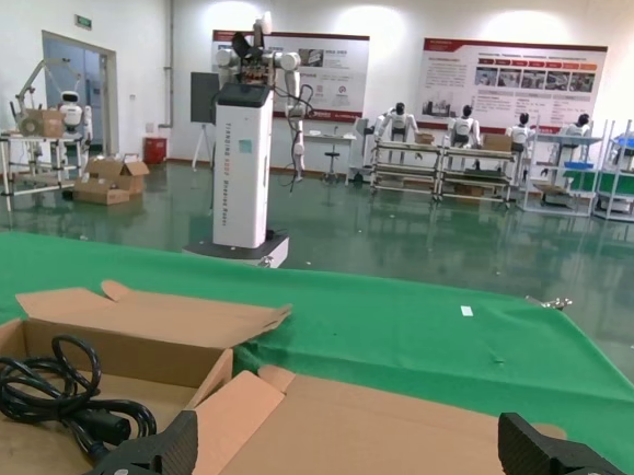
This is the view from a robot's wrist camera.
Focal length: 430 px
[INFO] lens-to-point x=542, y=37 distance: 6216 mm
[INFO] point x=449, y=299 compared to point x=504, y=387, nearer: point x=504, y=387
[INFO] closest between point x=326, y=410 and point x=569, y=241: point x=326, y=410
